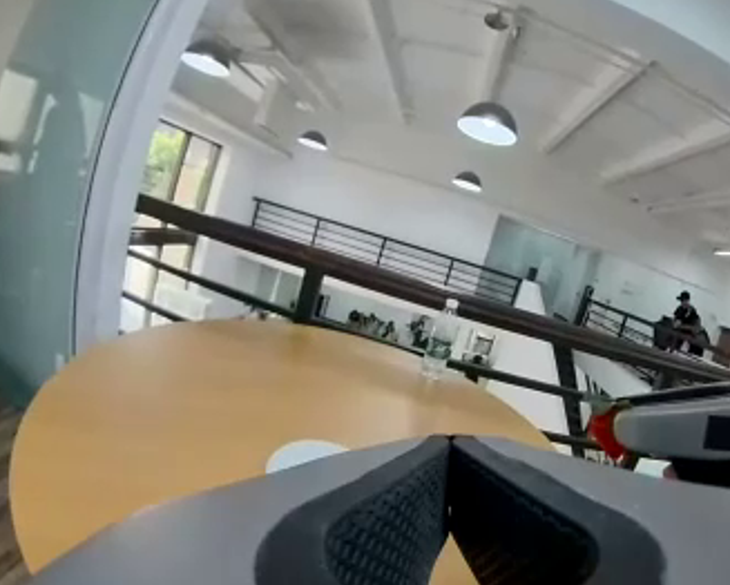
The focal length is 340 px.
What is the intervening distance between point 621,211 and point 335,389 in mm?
6882

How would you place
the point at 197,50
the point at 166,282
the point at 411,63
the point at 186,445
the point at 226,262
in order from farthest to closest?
the point at 226,262, the point at 166,282, the point at 411,63, the point at 197,50, the point at 186,445

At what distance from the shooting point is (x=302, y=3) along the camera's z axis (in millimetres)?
3397

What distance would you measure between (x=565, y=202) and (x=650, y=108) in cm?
260.2

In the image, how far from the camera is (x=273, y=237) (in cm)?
115.9

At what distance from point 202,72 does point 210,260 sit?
131.20 inches

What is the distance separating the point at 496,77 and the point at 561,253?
3.552 metres

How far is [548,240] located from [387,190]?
3.262m

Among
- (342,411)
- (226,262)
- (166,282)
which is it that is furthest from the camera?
(226,262)

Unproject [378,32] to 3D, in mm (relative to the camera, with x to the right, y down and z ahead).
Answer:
(24, -3118, 3426)

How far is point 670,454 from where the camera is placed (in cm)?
13.1

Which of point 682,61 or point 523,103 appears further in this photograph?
point 523,103

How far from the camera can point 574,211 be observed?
213.10 inches

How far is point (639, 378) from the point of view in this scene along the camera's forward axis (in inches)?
157.57

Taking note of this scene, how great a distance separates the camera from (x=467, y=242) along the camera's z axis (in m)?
6.017

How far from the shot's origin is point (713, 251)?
4.640 metres

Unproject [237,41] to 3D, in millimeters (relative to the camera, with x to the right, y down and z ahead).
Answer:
(-2095, -3689, 4335)

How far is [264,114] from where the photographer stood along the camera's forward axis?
4.054 meters

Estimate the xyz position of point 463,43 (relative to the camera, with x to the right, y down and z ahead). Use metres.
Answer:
(1.093, -3.120, 3.428)

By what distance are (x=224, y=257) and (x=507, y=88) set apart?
5.785 meters

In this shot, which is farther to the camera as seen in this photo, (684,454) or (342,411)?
(342,411)

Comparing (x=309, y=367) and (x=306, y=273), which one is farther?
(x=306, y=273)

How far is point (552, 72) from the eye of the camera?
3351 millimetres
